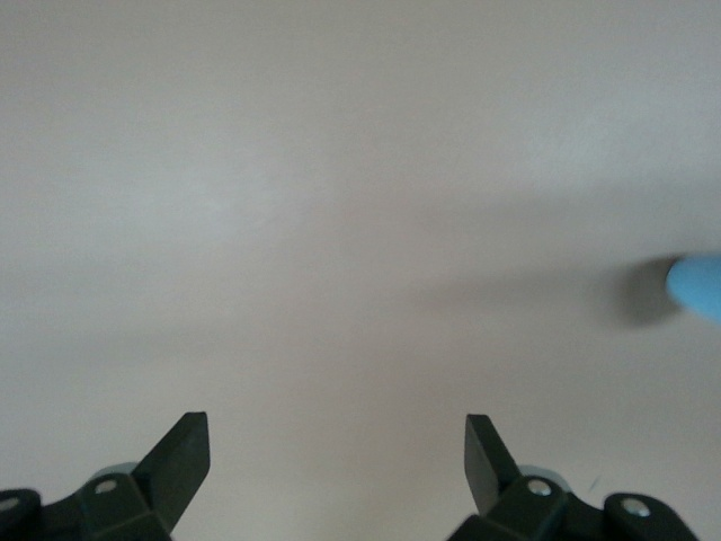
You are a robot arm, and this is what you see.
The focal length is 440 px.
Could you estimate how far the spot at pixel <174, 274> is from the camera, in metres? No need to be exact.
Roughly 0.50 metres from the viewpoint.
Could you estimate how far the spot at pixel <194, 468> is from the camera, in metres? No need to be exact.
Roughly 0.14 metres from the viewpoint.
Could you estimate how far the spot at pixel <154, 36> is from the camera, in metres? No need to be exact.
Roughly 0.46 metres from the viewpoint.
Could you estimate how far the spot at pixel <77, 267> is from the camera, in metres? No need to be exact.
Roughly 0.50 metres from the viewpoint.
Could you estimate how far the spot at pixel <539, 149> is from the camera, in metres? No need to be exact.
Roughly 0.47 metres from the viewpoint.
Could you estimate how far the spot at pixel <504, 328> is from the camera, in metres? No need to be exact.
Roughly 0.50 metres from the viewpoint.
